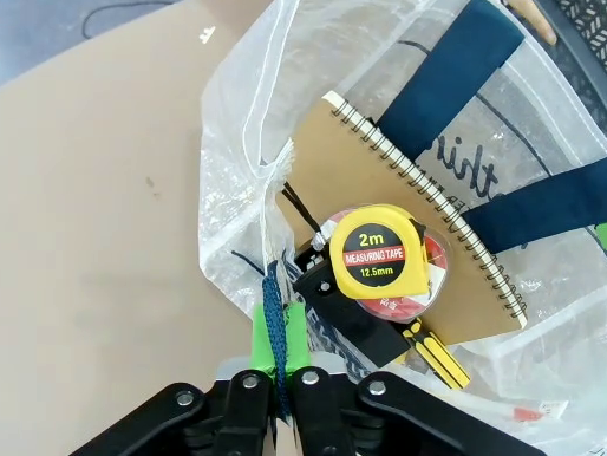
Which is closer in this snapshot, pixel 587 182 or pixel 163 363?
pixel 587 182

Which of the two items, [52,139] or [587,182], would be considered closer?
[587,182]

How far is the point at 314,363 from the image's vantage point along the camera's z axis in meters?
0.115

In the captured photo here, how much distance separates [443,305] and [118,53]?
0.370 m

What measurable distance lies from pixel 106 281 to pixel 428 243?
27.3 cm

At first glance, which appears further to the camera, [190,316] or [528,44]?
[190,316]

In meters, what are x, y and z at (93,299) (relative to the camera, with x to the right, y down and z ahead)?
(-0.187, 0.064, 0.348)

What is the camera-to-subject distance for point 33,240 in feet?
1.127

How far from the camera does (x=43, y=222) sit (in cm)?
34.7

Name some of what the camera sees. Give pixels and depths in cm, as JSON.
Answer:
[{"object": "yellow tape measure", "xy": [378, 258], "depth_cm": 22.1}, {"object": "brown spiral notebook", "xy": [337, 160], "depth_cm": 24.1}, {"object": "red-and-white roll", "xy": [396, 305], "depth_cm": 23.2}]

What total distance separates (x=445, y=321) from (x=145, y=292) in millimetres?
248

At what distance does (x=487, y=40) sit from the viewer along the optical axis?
184mm

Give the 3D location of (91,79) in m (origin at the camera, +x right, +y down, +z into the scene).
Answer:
(-0.208, -0.144, 0.367)

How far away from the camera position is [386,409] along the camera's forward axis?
0.306 feet

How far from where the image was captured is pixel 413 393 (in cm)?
9.7

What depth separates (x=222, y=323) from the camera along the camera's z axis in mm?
362

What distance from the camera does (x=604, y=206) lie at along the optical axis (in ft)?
0.617

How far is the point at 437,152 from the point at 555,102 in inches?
3.17
